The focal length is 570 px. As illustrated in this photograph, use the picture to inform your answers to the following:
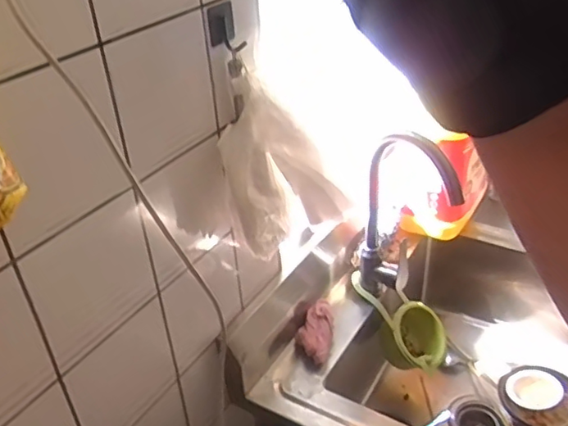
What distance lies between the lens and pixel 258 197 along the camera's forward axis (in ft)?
2.306

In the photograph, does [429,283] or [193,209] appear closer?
[193,209]

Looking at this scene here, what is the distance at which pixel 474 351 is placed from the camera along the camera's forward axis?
1119mm

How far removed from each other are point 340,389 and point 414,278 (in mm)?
319

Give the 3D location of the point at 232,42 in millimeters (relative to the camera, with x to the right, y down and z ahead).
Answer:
(-61, -201, 675)

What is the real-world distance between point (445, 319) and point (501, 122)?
38.86 inches

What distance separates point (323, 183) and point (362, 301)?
38.3 cm

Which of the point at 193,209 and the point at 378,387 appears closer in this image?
the point at 193,209

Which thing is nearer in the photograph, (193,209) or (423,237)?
(193,209)

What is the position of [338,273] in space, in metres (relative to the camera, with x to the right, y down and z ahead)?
(0.098, 0.109, 1.035)

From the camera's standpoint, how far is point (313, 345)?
88.7cm

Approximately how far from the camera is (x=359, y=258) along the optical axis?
100.6cm

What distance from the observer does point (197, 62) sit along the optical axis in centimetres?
66.3

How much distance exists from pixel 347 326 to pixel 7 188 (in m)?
0.743

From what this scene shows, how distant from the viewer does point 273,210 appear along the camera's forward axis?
725 mm

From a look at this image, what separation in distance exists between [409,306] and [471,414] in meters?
0.228

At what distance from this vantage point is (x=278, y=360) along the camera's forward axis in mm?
905

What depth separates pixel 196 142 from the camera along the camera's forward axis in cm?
72.0

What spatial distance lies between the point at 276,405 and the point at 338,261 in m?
0.311

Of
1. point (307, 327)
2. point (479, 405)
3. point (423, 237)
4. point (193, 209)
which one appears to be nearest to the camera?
point (193, 209)

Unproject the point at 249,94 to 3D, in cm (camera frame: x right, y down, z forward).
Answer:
(-4.0, -13.9, 67.2)

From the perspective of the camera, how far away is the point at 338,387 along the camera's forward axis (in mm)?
1341

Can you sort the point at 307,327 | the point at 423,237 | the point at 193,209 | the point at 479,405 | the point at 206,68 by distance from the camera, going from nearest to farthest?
the point at 206,68
the point at 193,209
the point at 307,327
the point at 479,405
the point at 423,237
